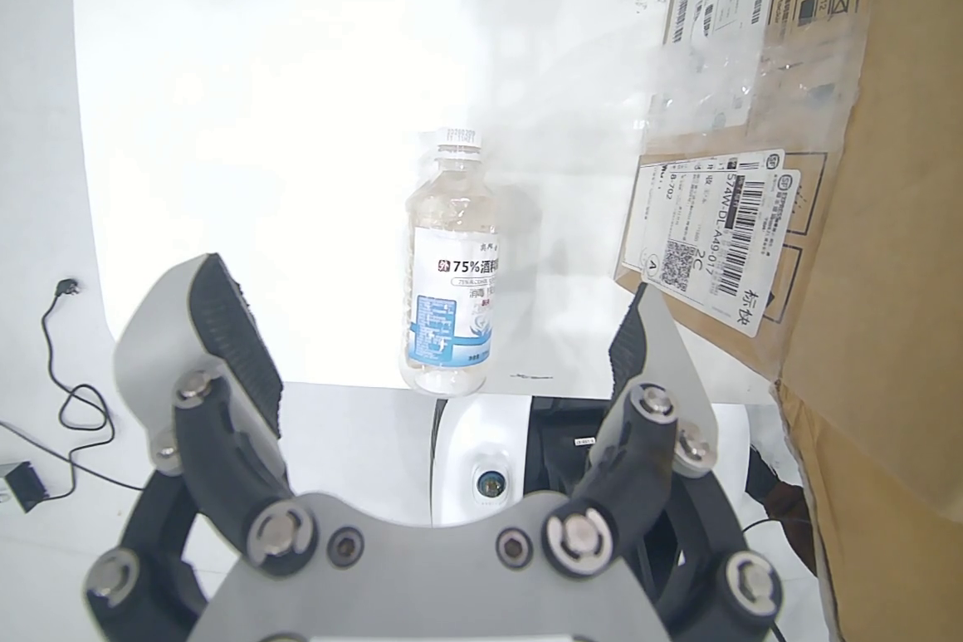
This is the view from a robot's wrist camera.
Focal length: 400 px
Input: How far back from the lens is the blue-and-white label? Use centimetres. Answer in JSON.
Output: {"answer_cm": 24.6}
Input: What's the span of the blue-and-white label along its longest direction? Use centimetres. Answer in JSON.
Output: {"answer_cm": 8.7}
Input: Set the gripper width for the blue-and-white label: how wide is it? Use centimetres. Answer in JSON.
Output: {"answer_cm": 5.2}
